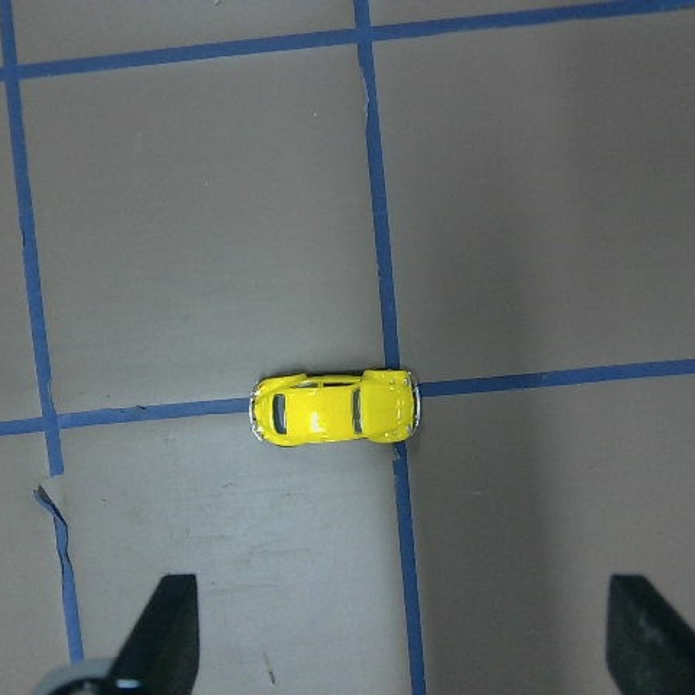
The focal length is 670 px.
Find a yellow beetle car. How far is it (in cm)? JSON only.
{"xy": [298, 409], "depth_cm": 42.3}
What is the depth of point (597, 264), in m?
0.444
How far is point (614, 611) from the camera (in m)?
0.142
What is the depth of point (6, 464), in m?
0.466
